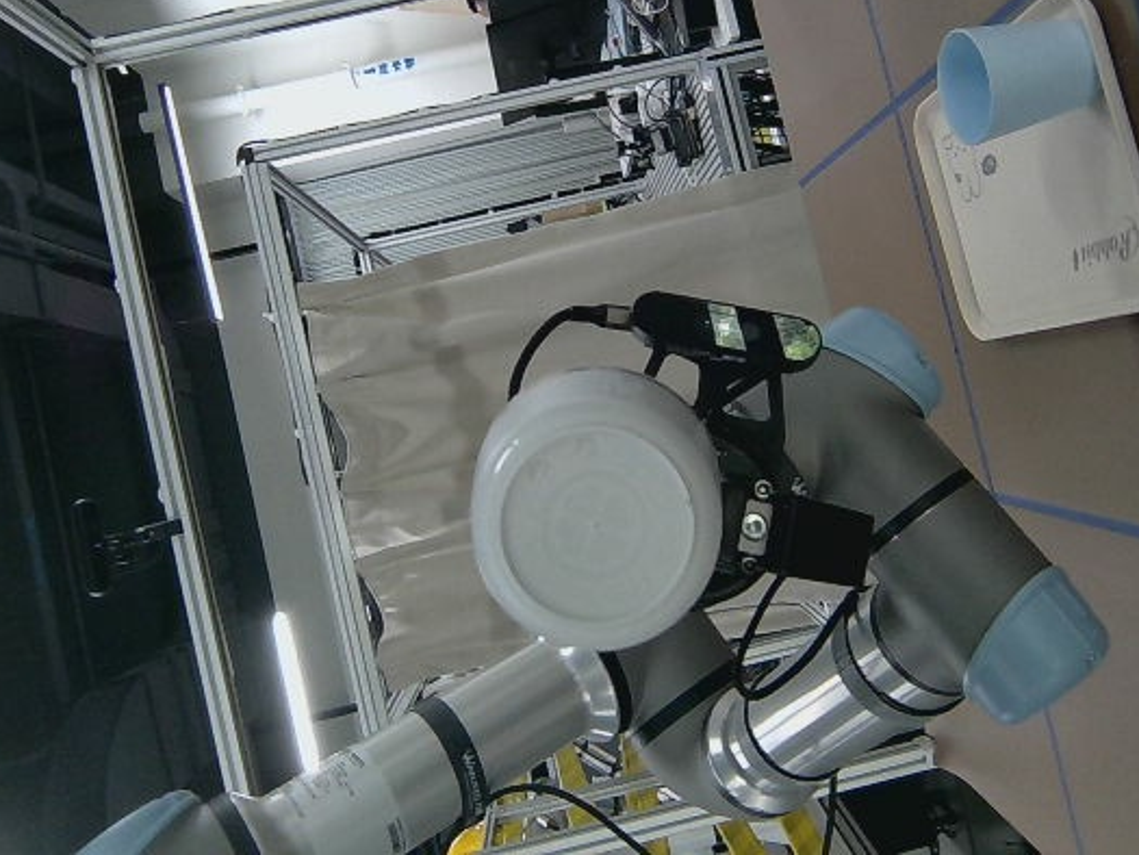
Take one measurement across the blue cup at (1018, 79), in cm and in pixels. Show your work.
Physical span ≈ 6.5 cm
Opposite edges: (1004, 24), (1029, 123)
Span in the image = sqrt((1029 - 1004)^2 + (123 - 24)^2) = 102 px
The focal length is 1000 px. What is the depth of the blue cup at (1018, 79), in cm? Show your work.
Distance from the camera = focal length * physical span / span in the image = 1000 * 6.5 / 102 = 63.7 cm
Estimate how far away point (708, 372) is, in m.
0.53
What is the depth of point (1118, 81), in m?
0.64
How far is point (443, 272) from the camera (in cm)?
198.6
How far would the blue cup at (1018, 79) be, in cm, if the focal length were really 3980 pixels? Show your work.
Distance from the camera = focal length * physical span / span in the image = 3980 * 6.5 / 102 = 253.6 cm
